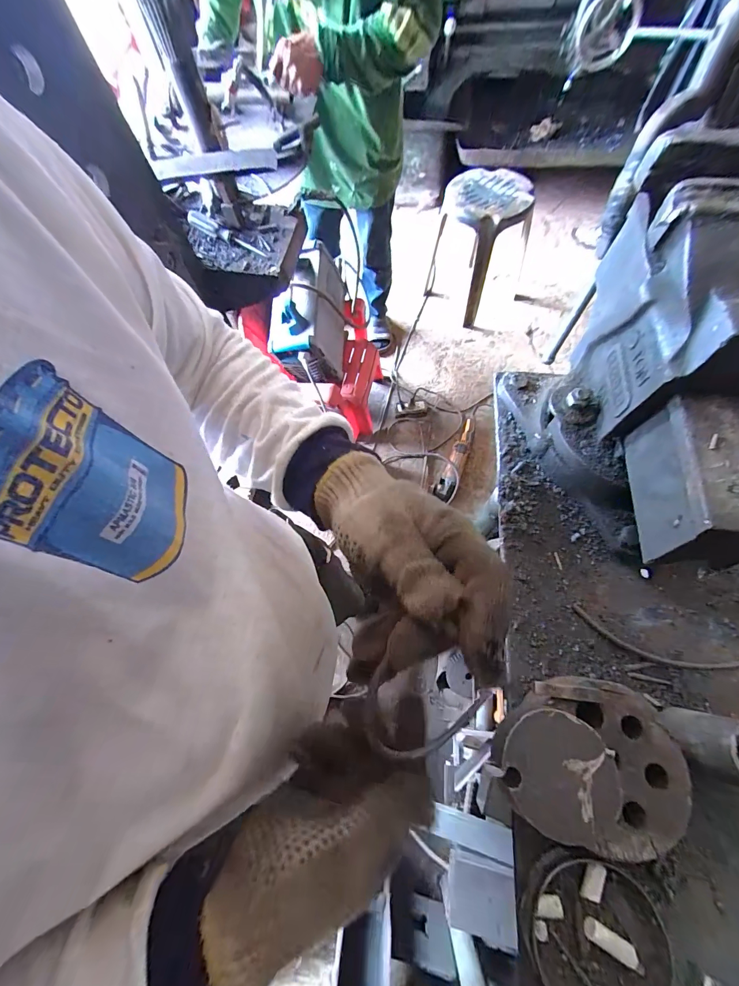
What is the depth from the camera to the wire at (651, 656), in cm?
33.3
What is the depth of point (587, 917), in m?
0.251
